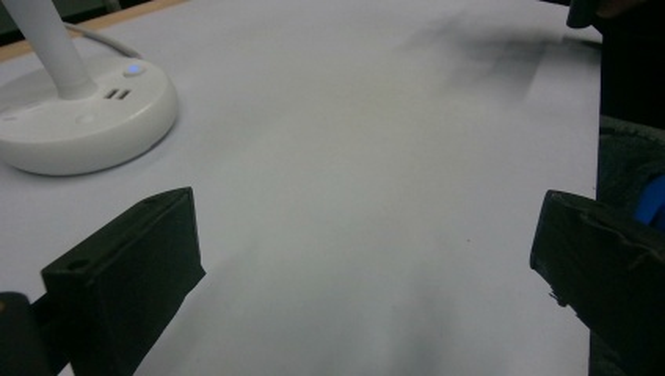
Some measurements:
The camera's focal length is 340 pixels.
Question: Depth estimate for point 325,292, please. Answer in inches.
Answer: 6.5 inches

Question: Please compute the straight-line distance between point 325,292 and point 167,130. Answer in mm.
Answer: 168 millimeters

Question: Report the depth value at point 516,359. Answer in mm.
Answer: 145 millimeters

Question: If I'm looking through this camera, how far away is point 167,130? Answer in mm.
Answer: 244 millimeters

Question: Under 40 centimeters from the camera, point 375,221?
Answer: Yes

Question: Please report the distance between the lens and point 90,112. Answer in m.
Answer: 0.217 meters

